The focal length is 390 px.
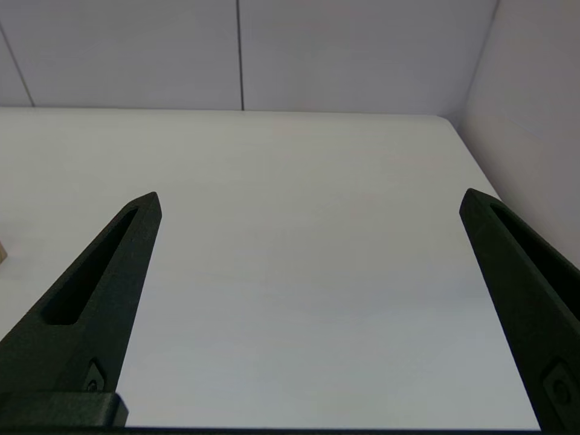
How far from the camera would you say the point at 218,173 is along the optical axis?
53.4 centimetres

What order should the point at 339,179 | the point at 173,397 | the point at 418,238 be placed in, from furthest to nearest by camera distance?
the point at 339,179 → the point at 418,238 → the point at 173,397

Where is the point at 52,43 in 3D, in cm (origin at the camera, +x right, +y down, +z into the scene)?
(-39.4, -28.7, 62.6)

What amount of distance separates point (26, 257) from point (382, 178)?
435mm

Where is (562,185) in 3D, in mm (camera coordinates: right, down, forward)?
(295, -34, 432)

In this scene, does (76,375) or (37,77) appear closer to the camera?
(76,375)

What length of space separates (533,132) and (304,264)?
33.3 cm

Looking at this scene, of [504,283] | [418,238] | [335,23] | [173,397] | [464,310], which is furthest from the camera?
[335,23]

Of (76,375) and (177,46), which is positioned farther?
(177,46)

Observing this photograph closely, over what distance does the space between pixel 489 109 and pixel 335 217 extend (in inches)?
12.99

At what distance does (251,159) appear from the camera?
56.4 centimetres

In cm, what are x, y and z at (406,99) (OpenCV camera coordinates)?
(20.0, -20.4, 68.1)

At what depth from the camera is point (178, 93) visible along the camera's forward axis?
67.8 centimetres

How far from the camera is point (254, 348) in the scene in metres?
0.322

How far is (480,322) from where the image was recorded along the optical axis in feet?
1.141

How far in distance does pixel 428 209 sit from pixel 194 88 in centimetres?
44.2

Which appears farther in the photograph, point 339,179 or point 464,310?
point 339,179

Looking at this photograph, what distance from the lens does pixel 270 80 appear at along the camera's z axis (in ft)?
2.171

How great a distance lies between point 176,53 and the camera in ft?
2.081

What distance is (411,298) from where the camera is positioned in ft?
1.209

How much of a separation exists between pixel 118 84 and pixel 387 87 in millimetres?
465

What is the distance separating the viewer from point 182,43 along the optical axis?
625mm

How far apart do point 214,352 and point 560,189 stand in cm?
40.1
